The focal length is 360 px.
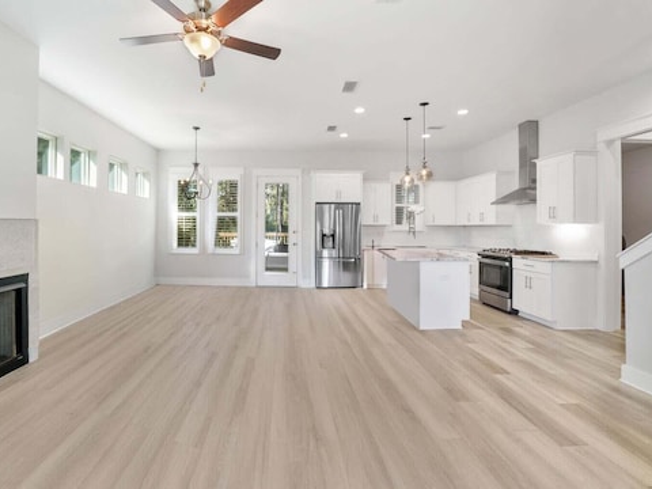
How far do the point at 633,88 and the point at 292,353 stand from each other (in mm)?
4835

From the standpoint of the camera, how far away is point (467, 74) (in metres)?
4.12

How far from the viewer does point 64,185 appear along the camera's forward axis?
4206 mm

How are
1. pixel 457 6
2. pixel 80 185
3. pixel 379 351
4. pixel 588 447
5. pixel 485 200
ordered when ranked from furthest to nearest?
pixel 485 200 → pixel 80 185 → pixel 379 351 → pixel 457 6 → pixel 588 447

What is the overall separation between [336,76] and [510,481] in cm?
384

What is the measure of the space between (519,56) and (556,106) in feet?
6.71

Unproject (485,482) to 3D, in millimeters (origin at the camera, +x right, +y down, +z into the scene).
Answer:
(756, 1146, 1801)

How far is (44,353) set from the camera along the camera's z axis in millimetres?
3292

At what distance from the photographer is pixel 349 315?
5.27 m

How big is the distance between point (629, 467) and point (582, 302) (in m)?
3.30

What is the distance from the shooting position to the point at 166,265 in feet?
24.8

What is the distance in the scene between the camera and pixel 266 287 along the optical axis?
300 inches

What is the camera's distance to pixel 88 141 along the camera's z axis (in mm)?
4827

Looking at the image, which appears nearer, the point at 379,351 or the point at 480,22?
the point at 480,22

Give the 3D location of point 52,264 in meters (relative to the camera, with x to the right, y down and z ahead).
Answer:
(-3.27, 0.24, 4.00)

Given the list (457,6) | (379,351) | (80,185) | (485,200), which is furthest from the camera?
(485,200)

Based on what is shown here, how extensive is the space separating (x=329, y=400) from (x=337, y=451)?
24.4 inches

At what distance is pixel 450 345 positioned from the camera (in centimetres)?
400

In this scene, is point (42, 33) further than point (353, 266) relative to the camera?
No

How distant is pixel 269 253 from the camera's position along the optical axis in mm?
7730

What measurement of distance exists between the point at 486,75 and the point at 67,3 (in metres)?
4.08

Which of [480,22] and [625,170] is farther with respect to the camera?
[625,170]

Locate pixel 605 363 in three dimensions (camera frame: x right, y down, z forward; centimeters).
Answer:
(258, 111, 359)
